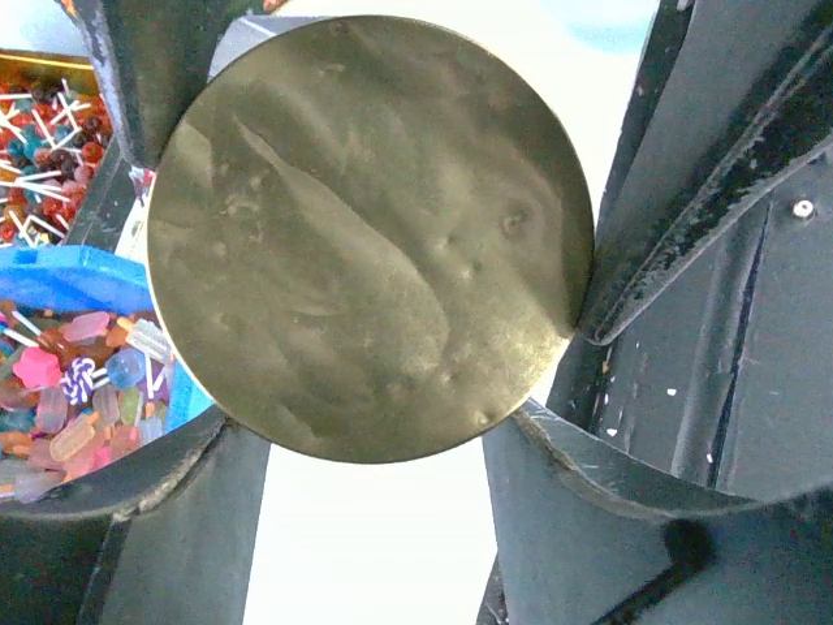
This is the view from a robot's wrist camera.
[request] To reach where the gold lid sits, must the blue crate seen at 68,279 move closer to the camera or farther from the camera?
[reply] Closer.
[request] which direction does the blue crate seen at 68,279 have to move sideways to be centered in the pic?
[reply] Right.
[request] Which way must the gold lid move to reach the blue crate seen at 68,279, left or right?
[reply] Left.
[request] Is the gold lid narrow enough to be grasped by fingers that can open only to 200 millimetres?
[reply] Yes.
